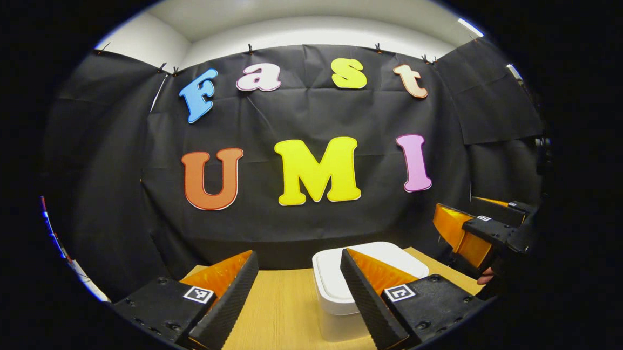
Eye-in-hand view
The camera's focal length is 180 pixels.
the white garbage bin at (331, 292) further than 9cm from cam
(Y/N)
Y.
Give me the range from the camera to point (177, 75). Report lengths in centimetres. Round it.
About 59cm.
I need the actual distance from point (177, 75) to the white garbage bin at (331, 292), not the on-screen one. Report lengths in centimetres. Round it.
Looks like 123cm.
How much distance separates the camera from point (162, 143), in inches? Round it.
Looks like 22in.
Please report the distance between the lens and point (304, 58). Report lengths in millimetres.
649mm from the camera.
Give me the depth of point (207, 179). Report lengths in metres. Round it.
Point (207, 179) sits about 0.61m away.
